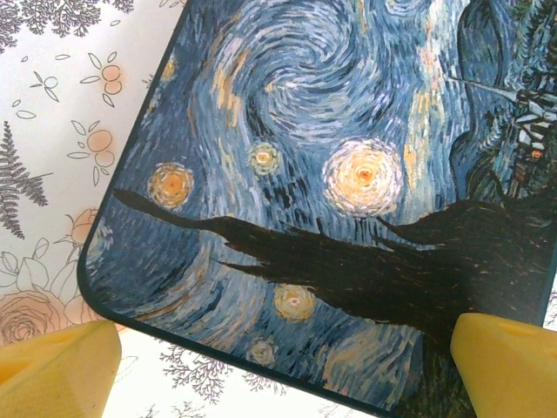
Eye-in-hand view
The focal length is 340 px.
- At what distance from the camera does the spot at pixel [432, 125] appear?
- 4in.
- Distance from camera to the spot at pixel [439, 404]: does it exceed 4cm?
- Yes.
